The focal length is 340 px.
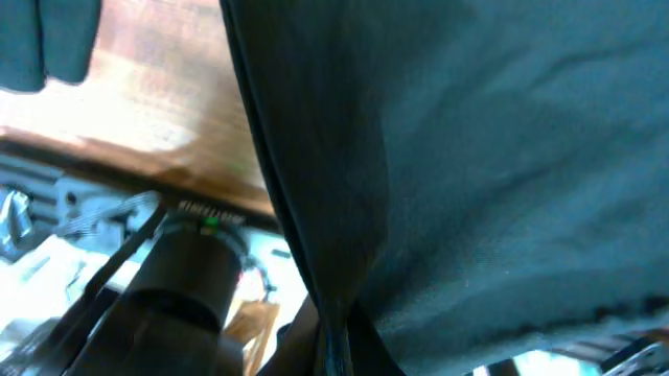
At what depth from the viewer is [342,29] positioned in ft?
0.60

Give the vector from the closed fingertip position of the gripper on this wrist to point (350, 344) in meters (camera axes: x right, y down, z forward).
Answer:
(0.004, -0.004, -0.031)

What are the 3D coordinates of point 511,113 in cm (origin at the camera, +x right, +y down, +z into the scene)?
(10.8, -4.6, 20.6)

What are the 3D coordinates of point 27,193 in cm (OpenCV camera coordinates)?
(-21.1, 0.3, 23.0)

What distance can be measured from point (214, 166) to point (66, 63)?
3.99 inches

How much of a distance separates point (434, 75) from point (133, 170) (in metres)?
0.21

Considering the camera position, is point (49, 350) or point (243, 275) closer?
point (49, 350)

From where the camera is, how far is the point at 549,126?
211 mm

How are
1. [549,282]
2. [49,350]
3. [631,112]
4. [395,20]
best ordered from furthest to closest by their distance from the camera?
1. [549,282]
2. [631,112]
3. [395,20]
4. [49,350]

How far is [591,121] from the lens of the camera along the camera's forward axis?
0.21m

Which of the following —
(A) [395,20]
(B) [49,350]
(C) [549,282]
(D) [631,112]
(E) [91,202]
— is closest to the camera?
(B) [49,350]

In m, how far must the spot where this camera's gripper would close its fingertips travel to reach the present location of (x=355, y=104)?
0.13

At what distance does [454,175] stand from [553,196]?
7.3 centimetres

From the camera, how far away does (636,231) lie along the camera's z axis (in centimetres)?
24.1

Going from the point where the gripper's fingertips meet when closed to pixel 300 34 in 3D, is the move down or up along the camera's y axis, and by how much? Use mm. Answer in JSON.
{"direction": "up", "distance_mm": 116}

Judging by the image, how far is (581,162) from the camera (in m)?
0.22

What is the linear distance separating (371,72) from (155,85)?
0.13 meters

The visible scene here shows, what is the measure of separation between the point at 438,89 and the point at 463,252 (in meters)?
0.11

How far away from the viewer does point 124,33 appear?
0.19 meters

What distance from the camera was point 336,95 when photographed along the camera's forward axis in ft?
0.63

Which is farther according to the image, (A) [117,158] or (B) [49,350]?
(A) [117,158]

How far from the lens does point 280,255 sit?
25.4 cm

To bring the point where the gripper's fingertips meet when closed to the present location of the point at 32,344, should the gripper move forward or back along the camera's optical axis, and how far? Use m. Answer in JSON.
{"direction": "forward", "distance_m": 0.033}

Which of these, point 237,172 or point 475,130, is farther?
point 237,172

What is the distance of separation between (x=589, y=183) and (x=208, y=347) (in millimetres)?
251

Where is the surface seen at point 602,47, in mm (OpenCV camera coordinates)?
(152, -81, 191)

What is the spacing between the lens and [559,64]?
0.20 m
